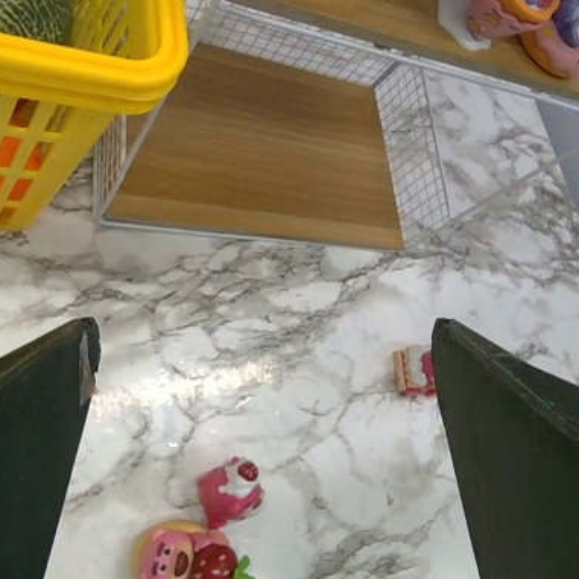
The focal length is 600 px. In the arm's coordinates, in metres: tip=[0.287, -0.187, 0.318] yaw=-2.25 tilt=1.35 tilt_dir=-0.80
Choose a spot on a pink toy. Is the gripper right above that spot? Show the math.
Pink toy: pixel (231, 494)
Where the gripper would land: (58, 461)
Offset right in the picture ~ 0.102 m
Offset up in the picture ~ -0.019 m
Picture right, in the arm's axes = (cos(yaw), sin(yaw)) = (cos(-2.25), sin(-2.25)) = (-0.628, -0.778)
Picture up, in the arm's axes = (-sin(yaw), cos(yaw)) = (0.778, -0.628)
Move = offset right * picture right + offset up * picture up = 0.102 * (-0.628, -0.778) + (-0.019) * (0.778, -0.628) = (-0.079, -0.067) m
New position = tip + move = (0.287, -0.187) + (-0.079, -0.067) = (0.208, -0.254) m
Length of the move = sqrt((-0.079)**2 + (-0.067)**2) = 0.104 m
Lined up (within 0.02 m)? 0.104 >= 0.02, so no
